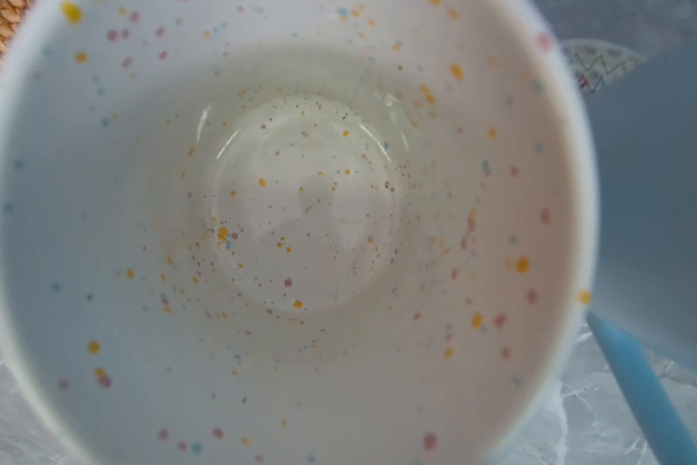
| camera-to-speckled cup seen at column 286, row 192 distance (millimeters) | 129 |
| sideways and up-down TCP shift to the speckled cup (millimeters; count right and up as positive) | [-7, 35] |
